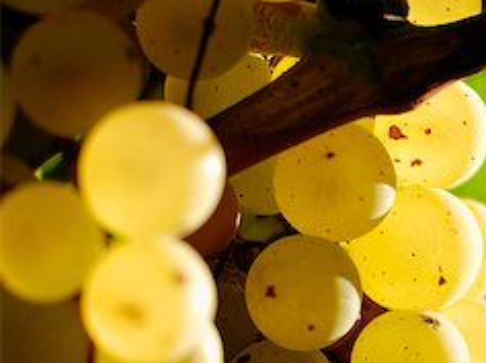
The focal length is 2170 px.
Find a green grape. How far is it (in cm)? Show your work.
Pixel: (150, 171)
Endpoints: (78, 165), (224, 175)
Size in the image = √((224 - 78)² + (175 - 165)²) = 146 px
True size ≈ 1.5 cm
Depth = focal length × true size / size in the image = 2170 × 1.5 / 146 = 22.3 cm
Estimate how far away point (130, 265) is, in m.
0.23
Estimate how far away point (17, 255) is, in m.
0.24
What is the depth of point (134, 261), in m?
0.23
